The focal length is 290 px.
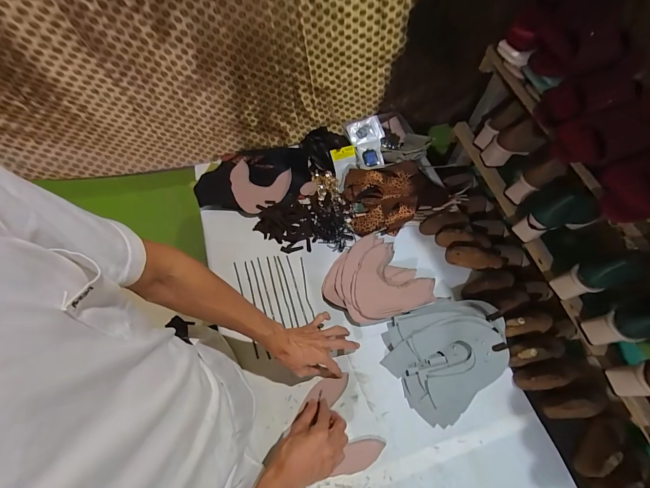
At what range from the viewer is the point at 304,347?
0.537 metres

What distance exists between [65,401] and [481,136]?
882 mm

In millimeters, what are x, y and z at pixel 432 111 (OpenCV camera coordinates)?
(383, -471, 1034)

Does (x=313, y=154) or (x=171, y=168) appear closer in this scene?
(x=313, y=154)

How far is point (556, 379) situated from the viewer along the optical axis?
1.854 feet

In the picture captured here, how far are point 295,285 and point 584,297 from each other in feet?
2.001

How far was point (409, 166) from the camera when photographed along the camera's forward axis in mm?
801

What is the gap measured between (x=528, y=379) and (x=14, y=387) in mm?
744

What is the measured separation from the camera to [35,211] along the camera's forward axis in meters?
0.227

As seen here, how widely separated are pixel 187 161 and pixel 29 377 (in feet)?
3.100

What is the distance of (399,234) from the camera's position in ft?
2.565

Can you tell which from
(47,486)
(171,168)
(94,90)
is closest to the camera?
(47,486)

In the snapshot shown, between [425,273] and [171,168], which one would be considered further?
[171,168]

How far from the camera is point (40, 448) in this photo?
0.162 meters

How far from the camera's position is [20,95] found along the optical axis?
0.717 m

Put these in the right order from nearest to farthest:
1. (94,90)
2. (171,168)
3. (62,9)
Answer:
1. (62,9)
2. (94,90)
3. (171,168)

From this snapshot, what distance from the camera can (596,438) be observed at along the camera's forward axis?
1.799 ft

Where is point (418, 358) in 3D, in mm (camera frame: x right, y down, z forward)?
(195, 239, 603)

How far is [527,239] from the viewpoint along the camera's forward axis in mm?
632

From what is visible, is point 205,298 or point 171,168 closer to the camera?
point 205,298

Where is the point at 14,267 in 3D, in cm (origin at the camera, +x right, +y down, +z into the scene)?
(-19.4, 1.4, 18.2)

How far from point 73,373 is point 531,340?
779 mm

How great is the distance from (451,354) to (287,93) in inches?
32.33
